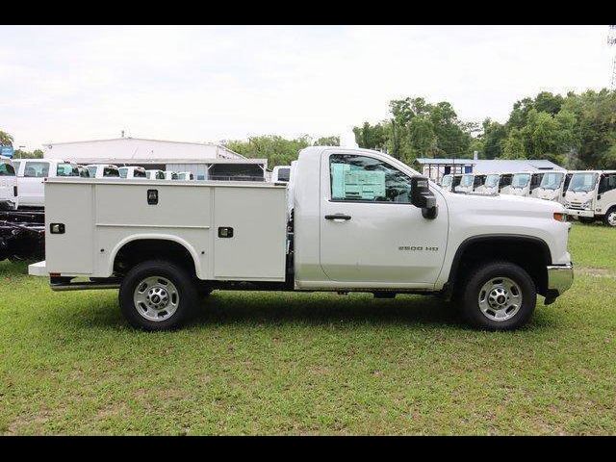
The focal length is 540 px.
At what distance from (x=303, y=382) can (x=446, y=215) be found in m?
2.42

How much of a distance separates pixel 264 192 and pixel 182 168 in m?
46.2

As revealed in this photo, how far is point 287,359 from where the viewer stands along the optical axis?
5.11m

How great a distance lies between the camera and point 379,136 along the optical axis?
2800 inches

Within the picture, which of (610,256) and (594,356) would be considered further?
(610,256)

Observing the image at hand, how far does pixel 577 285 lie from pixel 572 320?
2.33 meters

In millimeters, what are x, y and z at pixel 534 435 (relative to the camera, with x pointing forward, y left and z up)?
(3721, -1553, -1402)

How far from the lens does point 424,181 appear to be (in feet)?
18.3

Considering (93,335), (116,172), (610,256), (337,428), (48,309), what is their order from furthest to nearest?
(116,172)
(610,256)
(48,309)
(93,335)
(337,428)

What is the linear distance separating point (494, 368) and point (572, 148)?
63.1 meters

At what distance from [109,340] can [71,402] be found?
146 cm

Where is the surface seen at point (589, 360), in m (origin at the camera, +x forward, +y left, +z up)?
(5.14, -2.66, -1.22)

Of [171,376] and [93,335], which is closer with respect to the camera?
[171,376]

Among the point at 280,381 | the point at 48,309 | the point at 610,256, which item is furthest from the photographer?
the point at 610,256

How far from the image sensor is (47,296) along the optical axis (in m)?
7.51

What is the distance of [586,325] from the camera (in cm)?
627

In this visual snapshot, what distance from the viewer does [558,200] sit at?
21391 millimetres

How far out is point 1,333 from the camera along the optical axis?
5789 mm

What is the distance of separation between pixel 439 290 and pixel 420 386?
1.65m

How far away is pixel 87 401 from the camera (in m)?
4.16

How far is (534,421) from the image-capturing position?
3930mm

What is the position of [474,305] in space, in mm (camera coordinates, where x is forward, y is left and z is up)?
(5863, -1793, -806)

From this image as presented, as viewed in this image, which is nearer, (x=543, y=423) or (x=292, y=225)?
(x=543, y=423)
